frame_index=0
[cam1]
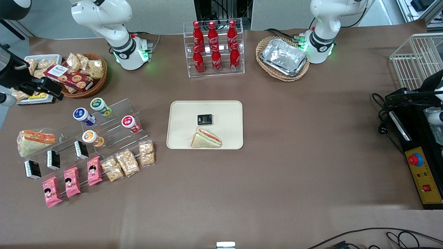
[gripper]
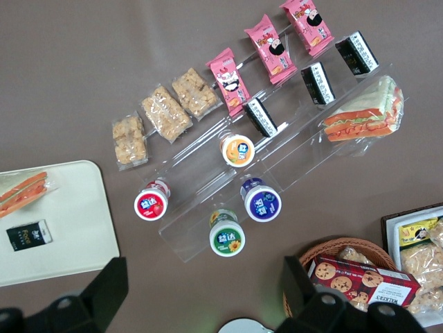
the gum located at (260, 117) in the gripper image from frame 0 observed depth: 472 mm
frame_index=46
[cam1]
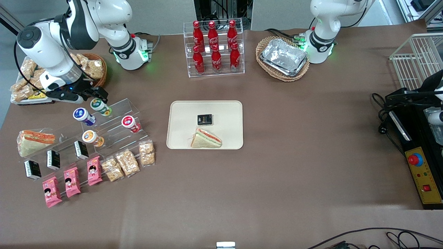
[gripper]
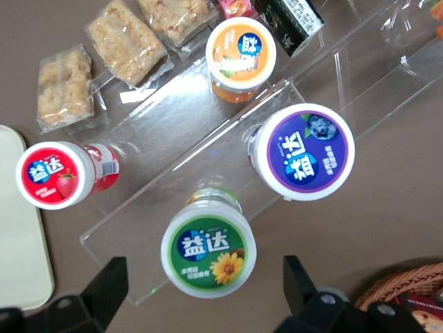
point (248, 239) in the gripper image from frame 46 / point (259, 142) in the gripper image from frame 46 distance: 55 mm
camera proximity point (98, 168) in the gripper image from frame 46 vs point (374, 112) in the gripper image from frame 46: point (98, 168) in the gripper image from frame 46
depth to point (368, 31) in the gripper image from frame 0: 598 mm
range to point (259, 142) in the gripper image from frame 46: 149 mm
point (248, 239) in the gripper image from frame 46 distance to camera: 152 mm
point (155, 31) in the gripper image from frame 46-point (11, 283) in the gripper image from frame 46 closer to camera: point (155, 31) in the gripper image from frame 46
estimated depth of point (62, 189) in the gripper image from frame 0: 606 mm
